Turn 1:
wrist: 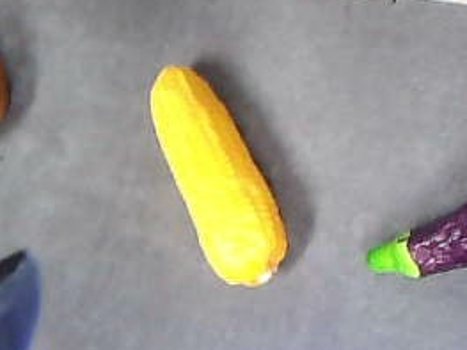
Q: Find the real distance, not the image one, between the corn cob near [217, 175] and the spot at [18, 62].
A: I get 20.5 cm.
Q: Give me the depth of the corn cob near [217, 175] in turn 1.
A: The corn cob near [217, 175] in turn 1 sits about 42.2 cm away.
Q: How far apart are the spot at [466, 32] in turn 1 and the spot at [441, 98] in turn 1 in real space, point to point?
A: My estimate is 3.7 cm.
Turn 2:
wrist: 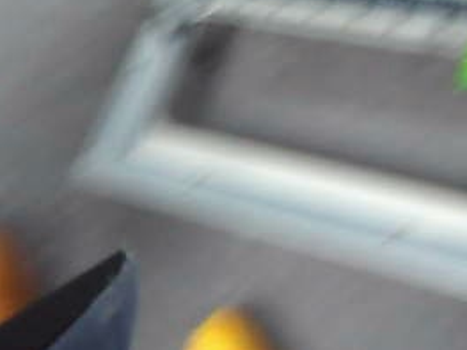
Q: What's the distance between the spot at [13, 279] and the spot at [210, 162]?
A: roughly 14.8 cm
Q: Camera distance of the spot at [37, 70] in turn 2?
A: Roughly 61.7 cm.
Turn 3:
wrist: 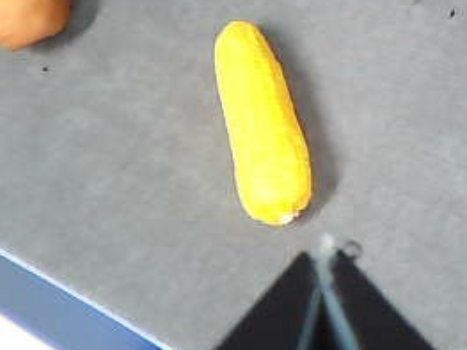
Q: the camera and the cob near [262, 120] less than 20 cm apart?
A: no
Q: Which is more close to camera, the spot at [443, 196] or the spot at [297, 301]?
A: The spot at [297, 301] is the nearer one.
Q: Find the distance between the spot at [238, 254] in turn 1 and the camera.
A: That's 41.0 cm.
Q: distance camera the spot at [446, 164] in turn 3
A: 45.4 cm from the camera.
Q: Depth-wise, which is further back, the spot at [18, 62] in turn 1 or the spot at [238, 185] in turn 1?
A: The spot at [18, 62] in turn 1.
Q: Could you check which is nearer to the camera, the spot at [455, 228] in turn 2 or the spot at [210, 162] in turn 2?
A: The spot at [455, 228] in turn 2 is closer to the camera.
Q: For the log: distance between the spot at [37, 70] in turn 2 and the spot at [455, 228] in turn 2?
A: Estimated: 35.8 cm.
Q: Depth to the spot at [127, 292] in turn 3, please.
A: The depth is 49.6 cm.
